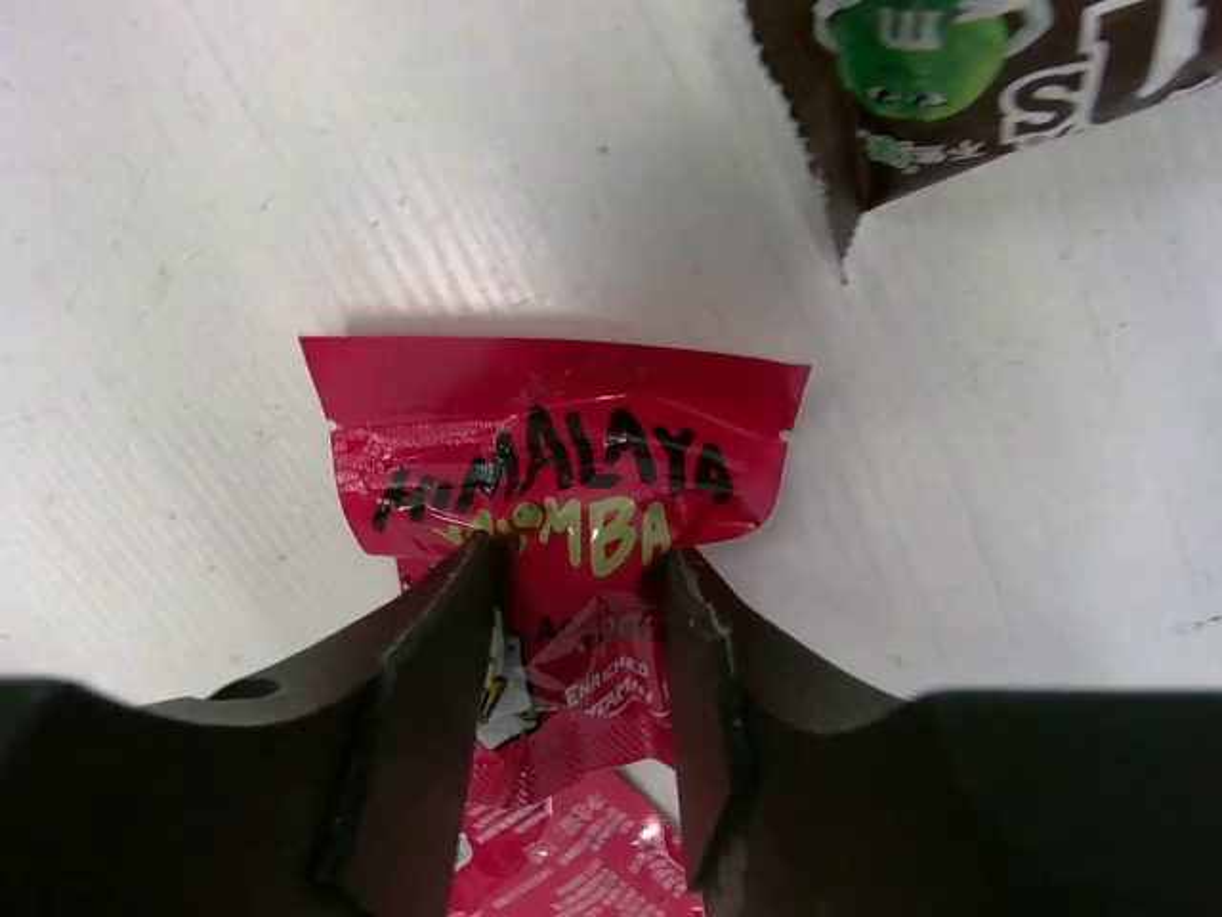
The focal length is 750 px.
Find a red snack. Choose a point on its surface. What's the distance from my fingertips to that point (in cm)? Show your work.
Where the fingertips would meet: pixel (579, 553), depth ≈ 14.9 cm
Red snack: pixel (604, 457), depth ≈ 12.8 cm
Ahead = object depth - fingertip depth = 12.8 - 14.9 = -2.1 cm
Right of the fingertips ≈ 0.5 cm
Down from the fingertips ≈ -1.9 cm
Straight-line distance = √(ahead² + right² + down²) = √((-2.1)² + 0.5² + (-1.9)²) = 2.9 cm
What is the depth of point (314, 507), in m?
0.16
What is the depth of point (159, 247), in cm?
14.1
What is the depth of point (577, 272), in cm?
13.4
